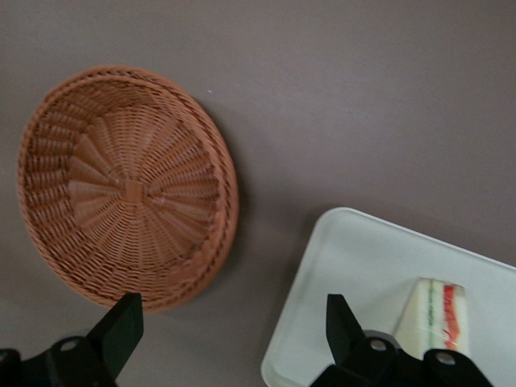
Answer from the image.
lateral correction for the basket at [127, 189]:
Left
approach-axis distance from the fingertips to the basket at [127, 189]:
25.7 cm
